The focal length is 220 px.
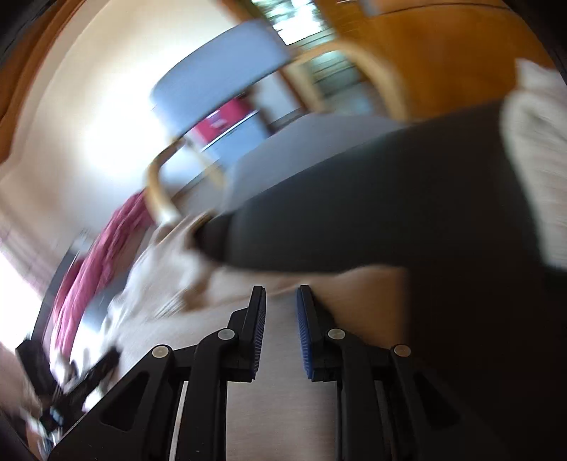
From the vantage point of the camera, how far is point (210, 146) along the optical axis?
1.810m

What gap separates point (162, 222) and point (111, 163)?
267.5 centimetres

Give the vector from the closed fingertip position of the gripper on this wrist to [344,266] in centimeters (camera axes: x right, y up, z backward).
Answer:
(4.2, 1.7, -0.9)

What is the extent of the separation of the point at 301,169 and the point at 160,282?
0.312m

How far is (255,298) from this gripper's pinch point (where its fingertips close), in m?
0.030

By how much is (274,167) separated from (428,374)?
47.8cm

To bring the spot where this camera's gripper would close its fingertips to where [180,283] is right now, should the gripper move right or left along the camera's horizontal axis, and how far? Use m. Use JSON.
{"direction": "left", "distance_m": 0.101}

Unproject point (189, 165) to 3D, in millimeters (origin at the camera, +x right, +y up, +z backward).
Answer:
(-1030, 825, -2294)

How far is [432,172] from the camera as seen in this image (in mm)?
138

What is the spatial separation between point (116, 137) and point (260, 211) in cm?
272.7

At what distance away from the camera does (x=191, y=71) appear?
0.493 metres

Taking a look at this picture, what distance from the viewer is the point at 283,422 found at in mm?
80

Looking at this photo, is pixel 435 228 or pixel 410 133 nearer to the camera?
pixel 435 228

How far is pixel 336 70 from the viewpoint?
2.331 metres

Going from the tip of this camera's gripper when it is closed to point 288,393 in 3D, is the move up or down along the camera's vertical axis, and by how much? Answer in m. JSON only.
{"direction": "down", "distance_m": 0.041}

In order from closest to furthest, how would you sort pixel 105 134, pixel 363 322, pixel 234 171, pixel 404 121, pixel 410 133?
pixel 363 322 < pixel 410 133 < pixel 404 121 < pixel 234 171 < pixel 105 134

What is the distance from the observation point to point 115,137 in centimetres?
184.0

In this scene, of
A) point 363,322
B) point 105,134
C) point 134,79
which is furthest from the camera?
point 105,134

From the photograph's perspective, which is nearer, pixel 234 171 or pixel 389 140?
pixel 389 140

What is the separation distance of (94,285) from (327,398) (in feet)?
4.738

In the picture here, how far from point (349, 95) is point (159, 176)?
2142 millimetres

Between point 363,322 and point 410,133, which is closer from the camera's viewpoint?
point 363,322

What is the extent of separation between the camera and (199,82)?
1.694 feet

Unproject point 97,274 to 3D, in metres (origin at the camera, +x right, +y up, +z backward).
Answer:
(-1.130, -0.235, -1.003)

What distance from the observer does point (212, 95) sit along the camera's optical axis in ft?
1.791

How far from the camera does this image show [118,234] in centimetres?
126.2

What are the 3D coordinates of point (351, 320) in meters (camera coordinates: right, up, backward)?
(0.034, -0.039, -0.095)
